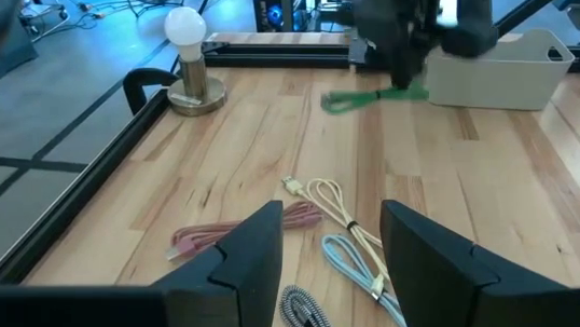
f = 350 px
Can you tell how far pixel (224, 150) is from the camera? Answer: 49.7 cm.
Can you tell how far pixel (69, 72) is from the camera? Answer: 290.8 cm.
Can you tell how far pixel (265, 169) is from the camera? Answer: 45.9 cm.
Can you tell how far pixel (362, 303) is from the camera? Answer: 30.9 cm.
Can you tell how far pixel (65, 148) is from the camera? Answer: 207.1 cm.
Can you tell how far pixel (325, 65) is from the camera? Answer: 67.4 cm.
